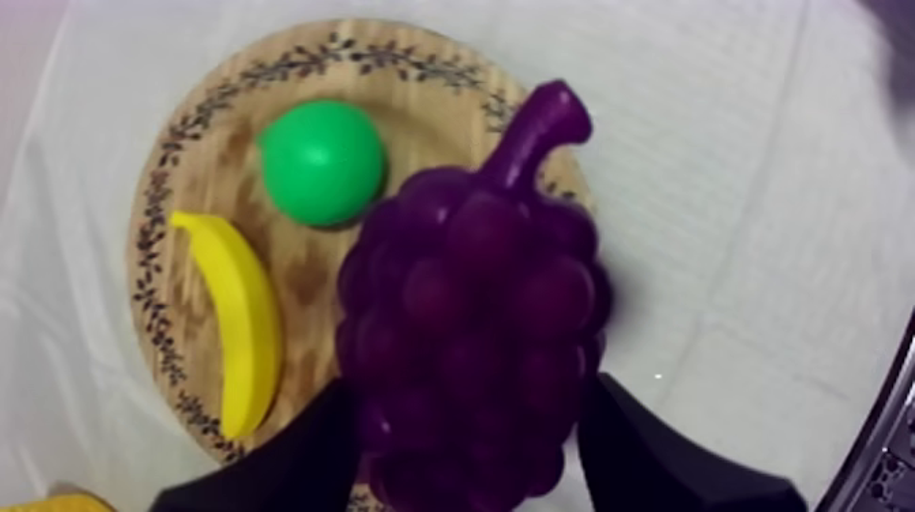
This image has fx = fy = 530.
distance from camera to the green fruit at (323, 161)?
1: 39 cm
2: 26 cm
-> 2
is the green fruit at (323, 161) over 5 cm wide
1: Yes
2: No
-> 1
